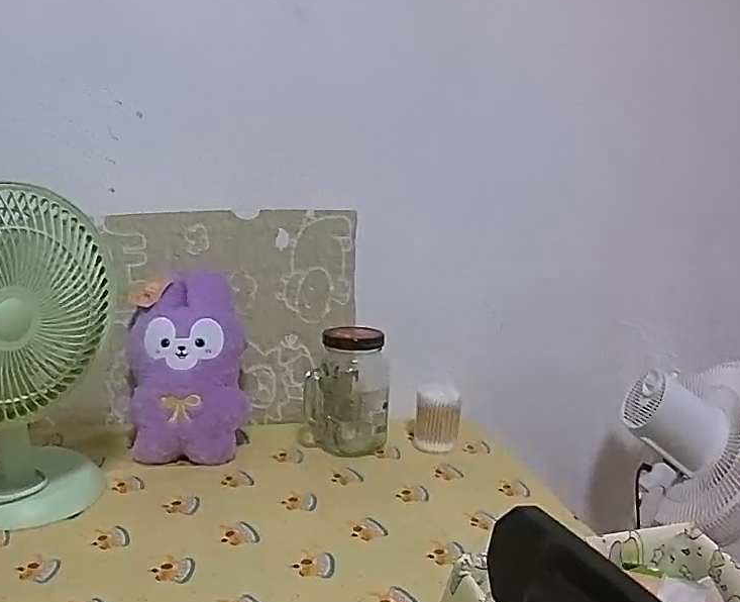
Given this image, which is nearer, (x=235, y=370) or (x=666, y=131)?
(x=235, y=370)

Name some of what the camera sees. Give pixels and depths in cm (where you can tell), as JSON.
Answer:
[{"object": "cotton-swab tub", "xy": [438, 416], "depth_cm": 75.1}, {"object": "purple plush bunny", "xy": [187, 382], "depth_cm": 67.0}, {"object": "glass jar", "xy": [349, 391]}, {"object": "white floor fan", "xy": [710, 450], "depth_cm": 81.1}]

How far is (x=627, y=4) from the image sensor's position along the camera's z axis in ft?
2.960

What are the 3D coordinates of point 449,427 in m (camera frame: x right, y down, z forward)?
(0.101, 0.152, 0.759)

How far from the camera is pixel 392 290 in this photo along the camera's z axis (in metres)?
0.845

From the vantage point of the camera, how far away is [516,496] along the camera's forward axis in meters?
0.639

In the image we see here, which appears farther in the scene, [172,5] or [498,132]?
[498,132]

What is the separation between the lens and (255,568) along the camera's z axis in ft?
1.567

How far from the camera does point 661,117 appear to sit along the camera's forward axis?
3.108ft

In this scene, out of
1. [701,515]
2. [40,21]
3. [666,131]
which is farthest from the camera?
[666,131]

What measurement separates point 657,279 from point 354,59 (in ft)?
1.957

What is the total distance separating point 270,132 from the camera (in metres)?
0.767

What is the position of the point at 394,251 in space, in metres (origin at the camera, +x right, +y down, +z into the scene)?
(0.034, -0.067, 0.839)

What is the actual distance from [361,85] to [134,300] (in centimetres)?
40.5

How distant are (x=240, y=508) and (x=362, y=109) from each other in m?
0.522

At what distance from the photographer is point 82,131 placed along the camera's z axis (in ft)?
2.276

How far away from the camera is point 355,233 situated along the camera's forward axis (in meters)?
0.819

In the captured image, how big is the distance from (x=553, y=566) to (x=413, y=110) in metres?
0.786
